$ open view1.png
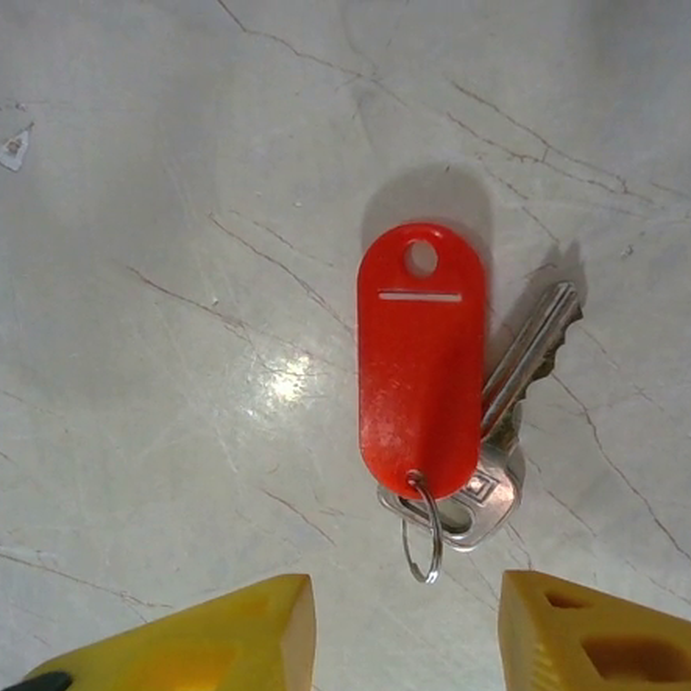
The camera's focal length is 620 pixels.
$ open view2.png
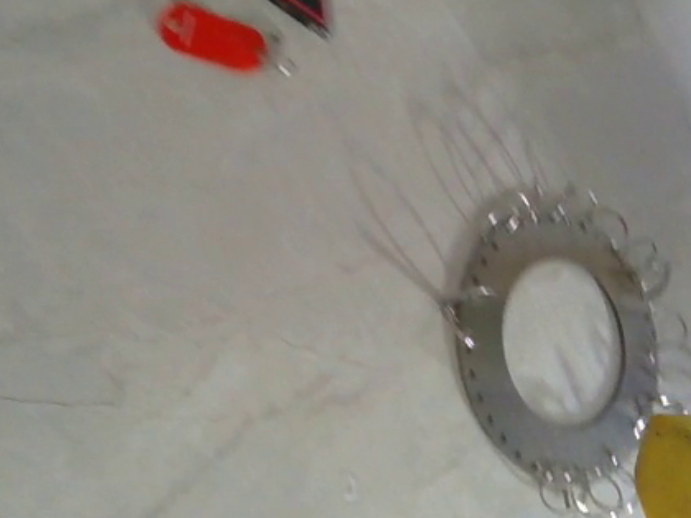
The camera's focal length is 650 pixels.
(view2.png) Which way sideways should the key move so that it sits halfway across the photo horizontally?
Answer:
right
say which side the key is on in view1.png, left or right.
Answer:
right
